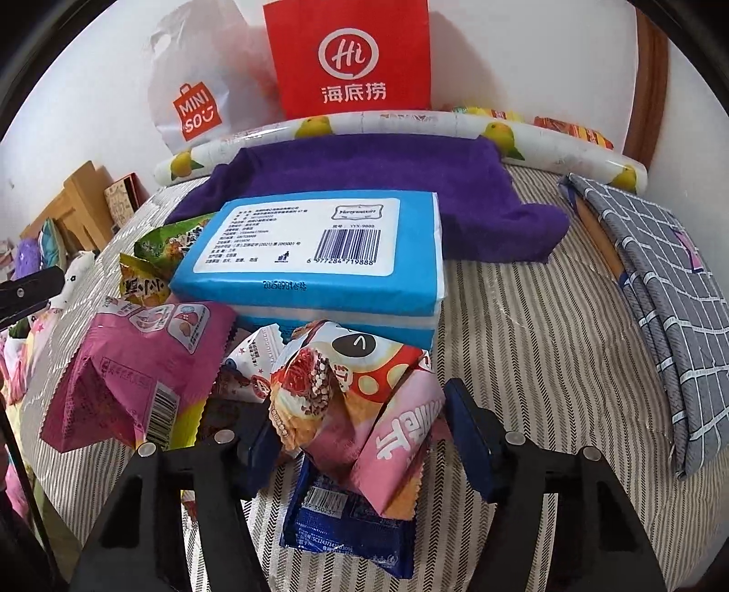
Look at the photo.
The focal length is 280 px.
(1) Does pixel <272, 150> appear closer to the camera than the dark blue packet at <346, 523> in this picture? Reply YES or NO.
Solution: NO
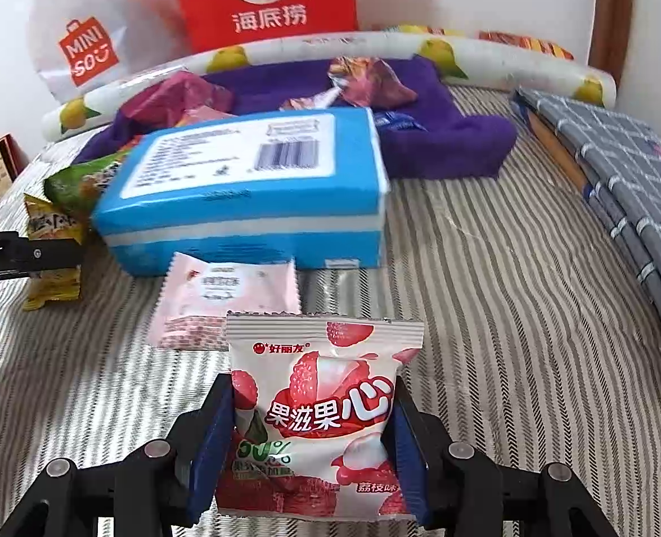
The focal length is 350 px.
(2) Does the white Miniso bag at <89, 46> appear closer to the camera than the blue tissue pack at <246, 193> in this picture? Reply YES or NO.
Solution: NO
